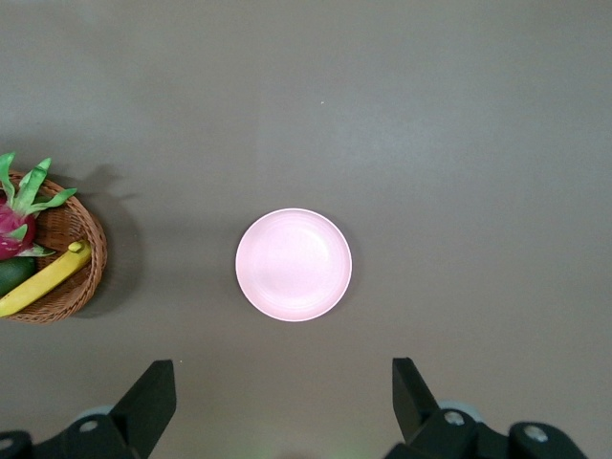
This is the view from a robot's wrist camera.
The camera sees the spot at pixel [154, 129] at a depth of 625mm.
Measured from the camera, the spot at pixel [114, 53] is 608mm away.
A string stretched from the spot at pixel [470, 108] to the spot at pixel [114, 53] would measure 598mm.
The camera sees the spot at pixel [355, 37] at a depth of 597mm.
